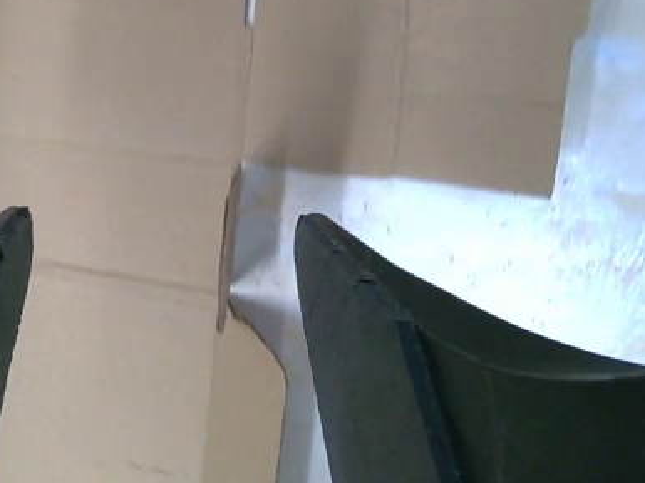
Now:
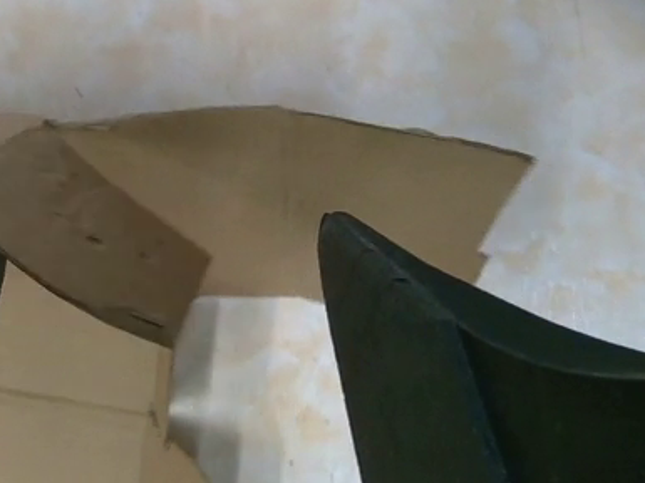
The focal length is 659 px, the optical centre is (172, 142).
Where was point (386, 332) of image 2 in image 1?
on the gripper
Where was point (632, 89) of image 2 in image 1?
out of view
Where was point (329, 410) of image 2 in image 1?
hidden
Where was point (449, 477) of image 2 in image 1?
on the gripper
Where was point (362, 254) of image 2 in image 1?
on the gripper
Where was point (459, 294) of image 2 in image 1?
on the gripper
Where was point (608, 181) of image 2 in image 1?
out of view
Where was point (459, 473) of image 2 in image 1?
on the gripper
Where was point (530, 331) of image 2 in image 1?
on the gripper
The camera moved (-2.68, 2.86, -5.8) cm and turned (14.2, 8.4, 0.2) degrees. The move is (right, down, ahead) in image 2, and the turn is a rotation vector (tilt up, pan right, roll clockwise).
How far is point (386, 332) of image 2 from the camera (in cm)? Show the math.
In image 1: it moves with the camera, so can't triangulate
Depth ≈ 10.6 cm
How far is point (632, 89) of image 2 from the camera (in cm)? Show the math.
In image 1: out of view, so can't triangulate
Depth ≈ 31.4 cm
